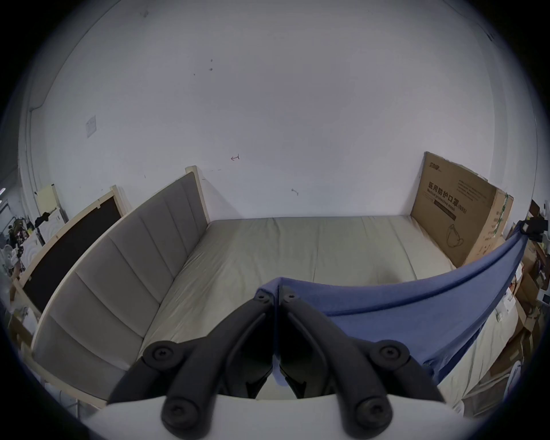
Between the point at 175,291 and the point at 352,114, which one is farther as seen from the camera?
the point at 352,114

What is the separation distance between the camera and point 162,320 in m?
0.448

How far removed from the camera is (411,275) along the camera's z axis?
1.780 ft

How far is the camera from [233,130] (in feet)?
2.567

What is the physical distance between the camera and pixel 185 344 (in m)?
0.051

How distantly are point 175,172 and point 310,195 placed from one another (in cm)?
88.7

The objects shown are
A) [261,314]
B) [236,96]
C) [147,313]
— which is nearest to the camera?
[261,314]

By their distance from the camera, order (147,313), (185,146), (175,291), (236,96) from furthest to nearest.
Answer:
(185,146)
(236,96)
(175,291)
(147,313)

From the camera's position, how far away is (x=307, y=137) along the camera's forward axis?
790 mm

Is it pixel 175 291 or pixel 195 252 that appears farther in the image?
pixel 195 252

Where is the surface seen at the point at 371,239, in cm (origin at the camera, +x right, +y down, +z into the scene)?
(52.4, 10.3, 79.0)

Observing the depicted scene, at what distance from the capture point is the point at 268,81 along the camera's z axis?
0.633m

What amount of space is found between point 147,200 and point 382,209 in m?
1.350

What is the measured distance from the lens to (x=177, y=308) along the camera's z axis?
0.505 meters

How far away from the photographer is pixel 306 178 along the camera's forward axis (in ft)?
3.003

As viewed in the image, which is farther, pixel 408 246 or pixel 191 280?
pixel 408 246

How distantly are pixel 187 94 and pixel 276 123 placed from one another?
553 millimetres

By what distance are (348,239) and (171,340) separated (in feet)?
2.988

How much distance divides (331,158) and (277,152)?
1.006 feet

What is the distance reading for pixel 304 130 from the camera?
2.529 ft

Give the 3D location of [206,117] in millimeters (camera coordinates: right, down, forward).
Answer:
(-383, -576, 736)

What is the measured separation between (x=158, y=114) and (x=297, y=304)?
1191 millimetres

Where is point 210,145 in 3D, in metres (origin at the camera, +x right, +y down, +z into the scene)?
(-0.370, -0.433, 0.825)
